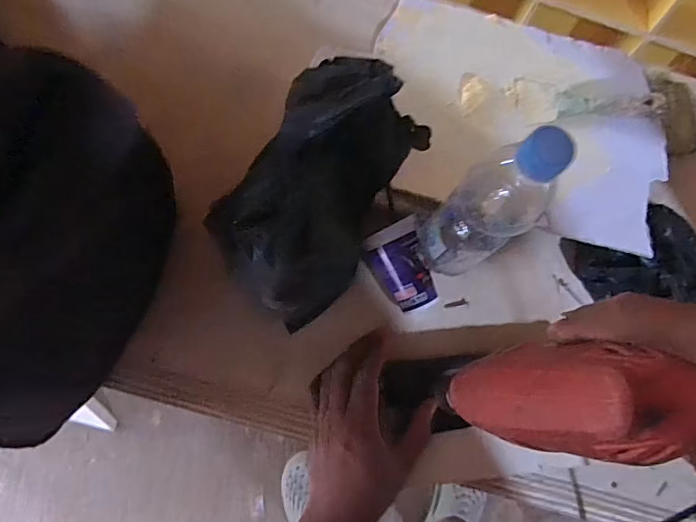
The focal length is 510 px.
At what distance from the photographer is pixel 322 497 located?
42.2 cm

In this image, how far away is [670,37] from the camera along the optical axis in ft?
4.719

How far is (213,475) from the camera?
1319 mm

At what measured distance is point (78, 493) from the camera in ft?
4.223

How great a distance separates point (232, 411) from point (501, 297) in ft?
0.986

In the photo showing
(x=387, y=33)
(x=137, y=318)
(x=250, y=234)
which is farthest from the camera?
(x=387, y=33)

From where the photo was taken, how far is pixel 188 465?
4.339ft

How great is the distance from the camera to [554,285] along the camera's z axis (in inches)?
21.94

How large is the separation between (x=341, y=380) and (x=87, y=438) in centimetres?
114.7

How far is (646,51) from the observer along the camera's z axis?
1441 millimetres

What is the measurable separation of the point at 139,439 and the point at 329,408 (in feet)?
3.573

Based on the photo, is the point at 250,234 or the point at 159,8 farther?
the point at 159,8

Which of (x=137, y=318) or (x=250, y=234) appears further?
(x=137, y=318)

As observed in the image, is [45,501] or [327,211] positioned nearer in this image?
[327,211]

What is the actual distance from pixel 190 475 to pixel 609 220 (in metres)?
1.197

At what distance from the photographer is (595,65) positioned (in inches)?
24.12

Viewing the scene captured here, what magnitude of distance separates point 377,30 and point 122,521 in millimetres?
1315

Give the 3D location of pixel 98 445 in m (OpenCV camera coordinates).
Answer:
(-0.649, 0.479, 1.311)

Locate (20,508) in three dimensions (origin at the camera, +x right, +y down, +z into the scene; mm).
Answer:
(-823, 622, 1268)

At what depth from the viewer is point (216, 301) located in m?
0.507

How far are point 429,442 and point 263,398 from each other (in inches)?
6.45

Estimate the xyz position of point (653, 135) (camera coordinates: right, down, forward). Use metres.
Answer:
(0.345, -0.141, 0.573)

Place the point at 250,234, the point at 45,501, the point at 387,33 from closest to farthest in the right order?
the point at 250,234
the point at 387,33
the point at 45,501
